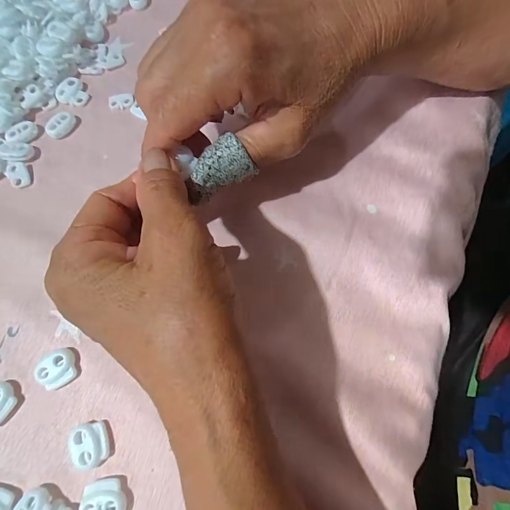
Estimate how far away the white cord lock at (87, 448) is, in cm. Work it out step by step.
Opposite edges: (89, 422), (89, 469)
Real size ≈ 2.4 cm
Size in the image = 469 - 422 = 47 px
Focal length ≈ 320 px
Depth = focal length * real size / size in the image = 320 * 2.4 / 47 = 16.3 cm
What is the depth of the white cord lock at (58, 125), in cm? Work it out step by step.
Opposite edges: (50, 136), (72, 114)
Real size ≈ 2.3 cm
Size in the image = sqrt((72 - 50)^2 + (136 - 114)^2) = 31 px
Depth = focal length * real size / size in the image = 320 * 2.3 / 31 = 23.7 cm
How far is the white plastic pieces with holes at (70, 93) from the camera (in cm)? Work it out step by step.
Opposite edges: (55, 95), (88, 95)
Real size ≈ 2.5 cm
Size in the image = 88 - 55 = 33 px
Depth = focal length * real size / size in the image = 320 * 2.5 / 33 = 24.2 cm
